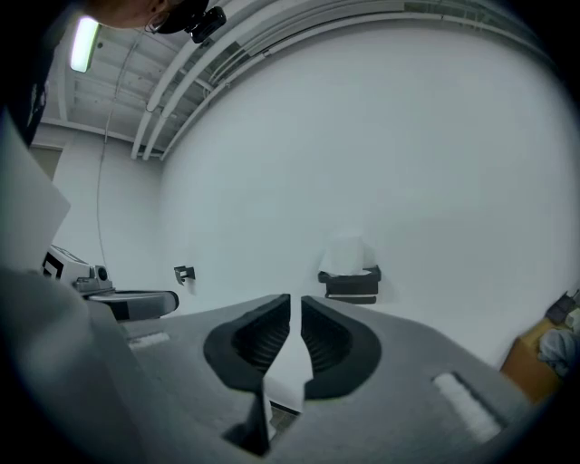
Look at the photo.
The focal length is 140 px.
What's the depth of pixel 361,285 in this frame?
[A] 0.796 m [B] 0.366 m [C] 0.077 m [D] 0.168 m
B
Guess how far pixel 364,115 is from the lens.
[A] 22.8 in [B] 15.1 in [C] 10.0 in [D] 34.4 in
B
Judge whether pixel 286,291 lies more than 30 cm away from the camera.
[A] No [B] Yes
B
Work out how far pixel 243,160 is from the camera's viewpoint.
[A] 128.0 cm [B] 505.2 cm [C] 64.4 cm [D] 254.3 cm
C
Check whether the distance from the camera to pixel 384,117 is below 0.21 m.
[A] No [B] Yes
A
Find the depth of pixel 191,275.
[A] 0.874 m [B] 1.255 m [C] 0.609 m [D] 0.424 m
A
